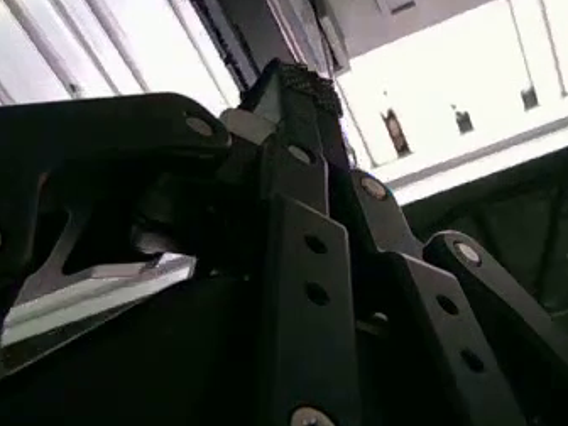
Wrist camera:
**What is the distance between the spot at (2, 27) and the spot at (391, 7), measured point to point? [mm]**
around 212 millimeters

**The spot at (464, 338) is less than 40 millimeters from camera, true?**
no

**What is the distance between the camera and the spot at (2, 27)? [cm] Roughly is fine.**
around 36 centimeters

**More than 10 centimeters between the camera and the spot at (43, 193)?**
no

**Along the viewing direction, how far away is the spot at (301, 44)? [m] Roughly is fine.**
around 0.22 meters

